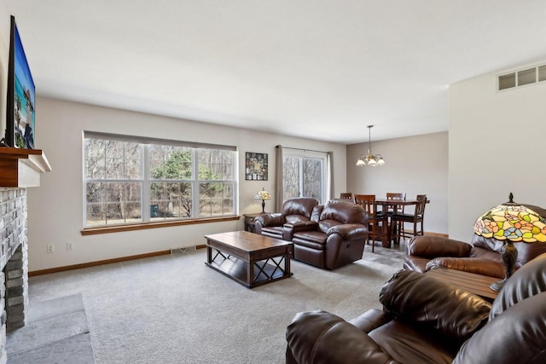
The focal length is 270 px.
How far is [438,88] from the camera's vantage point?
3.47 metres

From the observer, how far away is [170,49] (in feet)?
8.16

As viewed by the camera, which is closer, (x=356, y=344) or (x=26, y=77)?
(x=356, y=344)

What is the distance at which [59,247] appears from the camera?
3.85 meters

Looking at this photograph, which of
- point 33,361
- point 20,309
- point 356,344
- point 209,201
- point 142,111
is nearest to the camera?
point 356,344

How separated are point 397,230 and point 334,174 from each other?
2.72 metres

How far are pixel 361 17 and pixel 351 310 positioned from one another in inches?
101

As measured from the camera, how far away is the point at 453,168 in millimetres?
3320

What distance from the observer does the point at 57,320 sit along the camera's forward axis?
95.3 inches

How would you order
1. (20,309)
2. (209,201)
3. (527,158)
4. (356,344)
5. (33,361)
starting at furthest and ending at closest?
(209,201), (527,158), (20,309), (33,361), (356,344)

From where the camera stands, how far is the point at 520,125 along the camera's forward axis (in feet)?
9.39

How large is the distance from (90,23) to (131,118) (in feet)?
8.30

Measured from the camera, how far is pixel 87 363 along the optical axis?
186 centimetres

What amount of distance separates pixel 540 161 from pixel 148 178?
5.25m

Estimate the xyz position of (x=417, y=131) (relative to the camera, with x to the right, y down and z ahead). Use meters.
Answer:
(3.39, -1.18, 6.35)

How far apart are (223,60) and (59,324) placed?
2.84 metres

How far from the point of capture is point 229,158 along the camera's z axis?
5742 mm

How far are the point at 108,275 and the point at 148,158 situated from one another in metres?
1.97

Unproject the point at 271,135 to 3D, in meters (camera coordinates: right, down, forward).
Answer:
(-0.03, -1.09, 6.38)

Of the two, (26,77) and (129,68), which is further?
(129,68)

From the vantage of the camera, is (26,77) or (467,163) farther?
(467,163)

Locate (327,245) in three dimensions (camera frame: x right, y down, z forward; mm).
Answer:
(778, 907, 3889)

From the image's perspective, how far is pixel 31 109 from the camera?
2381 millimetres
